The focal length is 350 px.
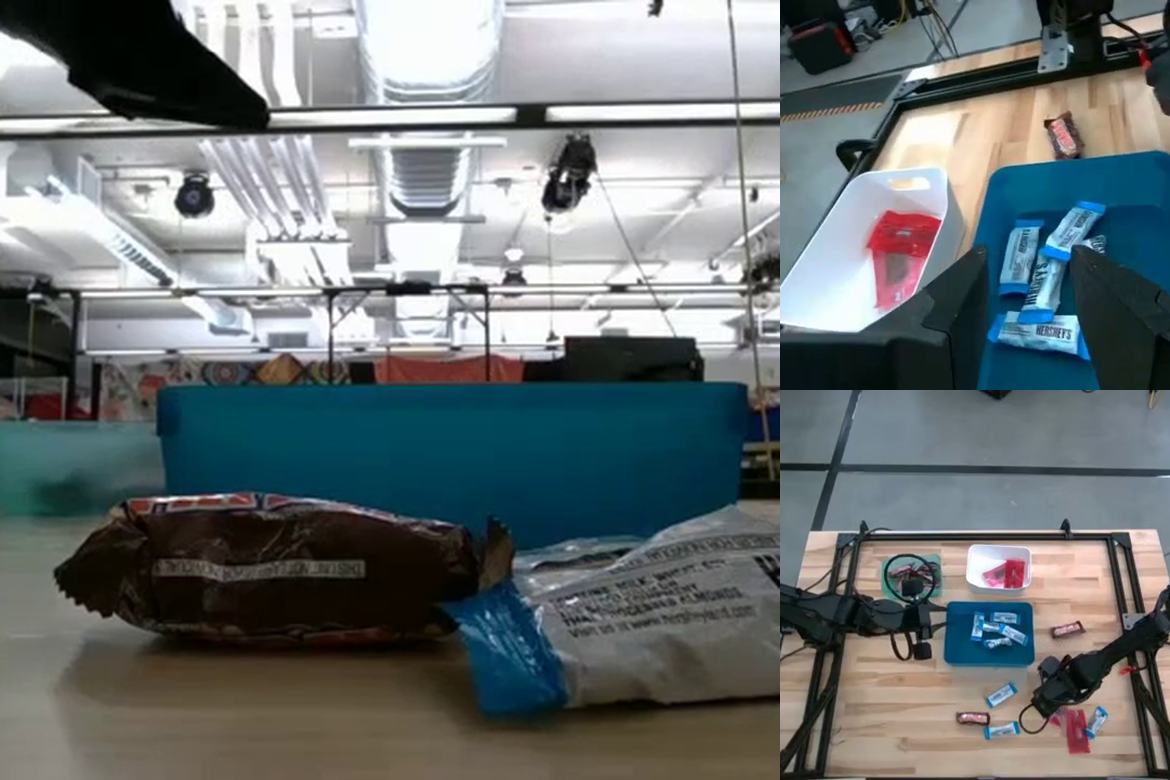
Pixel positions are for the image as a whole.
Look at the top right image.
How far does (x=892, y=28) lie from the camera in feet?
13.812

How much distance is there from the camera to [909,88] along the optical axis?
2.395 ft

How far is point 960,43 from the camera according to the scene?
125.78 inches

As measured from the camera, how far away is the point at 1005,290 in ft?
1.134

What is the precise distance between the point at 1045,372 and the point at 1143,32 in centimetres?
58.2

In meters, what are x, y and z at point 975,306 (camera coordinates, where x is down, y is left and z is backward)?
(0.025, 0.000, -0.079)

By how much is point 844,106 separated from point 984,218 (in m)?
3.070

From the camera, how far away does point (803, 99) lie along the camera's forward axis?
3.559 m

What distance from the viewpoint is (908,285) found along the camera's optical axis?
39.0cm

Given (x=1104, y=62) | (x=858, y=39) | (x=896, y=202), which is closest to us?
(x=896, y=202)

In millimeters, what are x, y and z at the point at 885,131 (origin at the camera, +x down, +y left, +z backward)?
(-116, 163, -658)

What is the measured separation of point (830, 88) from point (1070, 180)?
3.622m

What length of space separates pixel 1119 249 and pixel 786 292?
333 mm

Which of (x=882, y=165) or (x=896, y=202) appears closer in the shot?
(x=896, y=202)

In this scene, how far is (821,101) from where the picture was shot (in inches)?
132.08

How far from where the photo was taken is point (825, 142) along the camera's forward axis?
2745mm

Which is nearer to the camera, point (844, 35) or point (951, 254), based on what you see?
point (951, 254)
